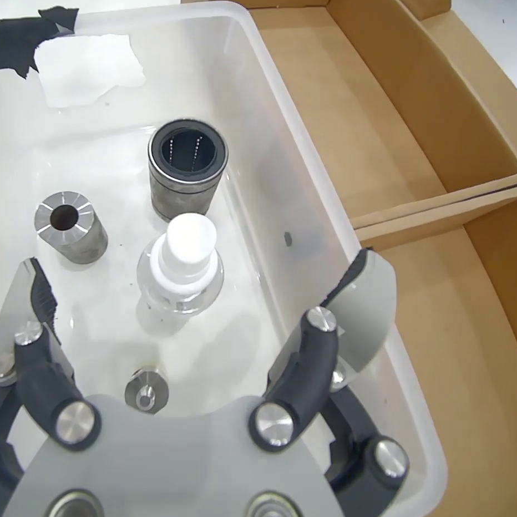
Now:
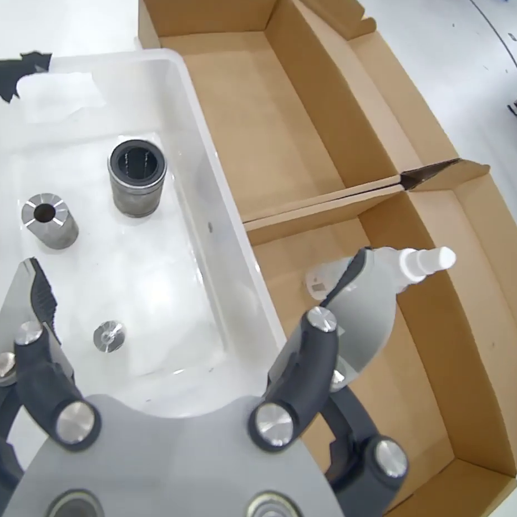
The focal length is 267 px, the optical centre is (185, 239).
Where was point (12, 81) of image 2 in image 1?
[29, 49]
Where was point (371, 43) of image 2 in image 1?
[447, 24]
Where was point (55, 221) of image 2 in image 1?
[77, 227]
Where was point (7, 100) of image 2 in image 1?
[23, 75]
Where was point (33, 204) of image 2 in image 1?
[50, 206]
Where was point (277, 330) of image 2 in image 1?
[417, 410]
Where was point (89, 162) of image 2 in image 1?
[123, 157]
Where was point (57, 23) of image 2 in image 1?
[89, 4]
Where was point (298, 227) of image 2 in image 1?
[397, 240]
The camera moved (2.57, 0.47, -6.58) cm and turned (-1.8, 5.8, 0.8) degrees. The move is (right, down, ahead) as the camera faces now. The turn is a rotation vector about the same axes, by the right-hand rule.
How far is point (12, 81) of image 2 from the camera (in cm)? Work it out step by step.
In image 1: (29, 49)
Lens distortion: too large to triangulate
Estimated depth ≈ 22.2 cm
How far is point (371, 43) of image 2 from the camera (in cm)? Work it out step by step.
In image 1: (447, 24)
Lens distortion: too large to triangulate
Estimated depth ≈ 45.6 cm
